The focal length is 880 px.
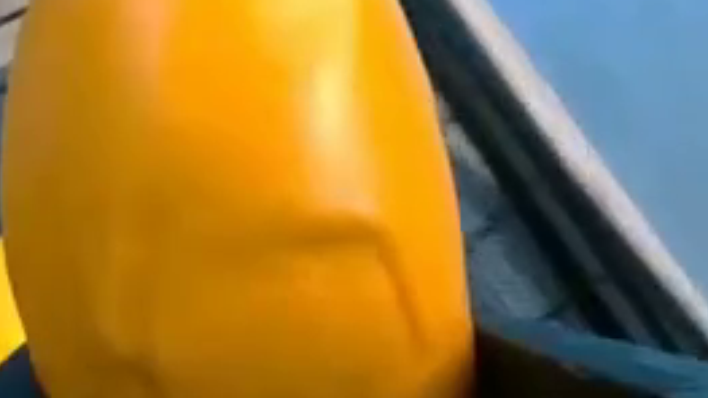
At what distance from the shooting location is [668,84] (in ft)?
4.721

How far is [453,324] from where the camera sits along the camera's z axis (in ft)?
0.279

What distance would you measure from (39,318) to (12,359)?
1.3cm

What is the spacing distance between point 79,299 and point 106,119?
1.6 cm

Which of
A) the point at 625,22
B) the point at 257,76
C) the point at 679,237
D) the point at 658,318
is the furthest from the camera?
the point at 625,22

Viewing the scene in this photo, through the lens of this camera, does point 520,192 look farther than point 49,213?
Yes

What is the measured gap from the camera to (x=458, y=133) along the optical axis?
374 mm

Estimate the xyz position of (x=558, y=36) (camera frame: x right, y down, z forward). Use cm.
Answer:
(30.6, -25.2, 144.1)

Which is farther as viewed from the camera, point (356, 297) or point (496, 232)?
point (496, 232)

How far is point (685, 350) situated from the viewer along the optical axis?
1.092ft

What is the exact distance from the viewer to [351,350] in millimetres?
77

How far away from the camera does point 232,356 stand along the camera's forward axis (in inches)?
2.91

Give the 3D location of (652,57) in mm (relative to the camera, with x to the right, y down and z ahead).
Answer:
(445, -217, 1452)

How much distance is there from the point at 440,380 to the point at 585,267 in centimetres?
27.1

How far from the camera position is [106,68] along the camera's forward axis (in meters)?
0.070

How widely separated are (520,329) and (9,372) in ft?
0.169

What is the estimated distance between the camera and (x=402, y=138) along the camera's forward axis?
79mm

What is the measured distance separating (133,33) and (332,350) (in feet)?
0.105

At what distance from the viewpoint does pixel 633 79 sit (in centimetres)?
143.1

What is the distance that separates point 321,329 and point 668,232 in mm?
1335

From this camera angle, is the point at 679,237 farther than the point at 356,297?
Yes

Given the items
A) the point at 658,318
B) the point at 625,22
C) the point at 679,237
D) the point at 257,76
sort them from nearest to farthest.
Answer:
the point at 257,76, the point at 658,318, the point at 679,237, the point at 625,22

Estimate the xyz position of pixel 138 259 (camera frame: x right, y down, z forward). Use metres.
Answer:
(-0.018, 0.005, 0.071)
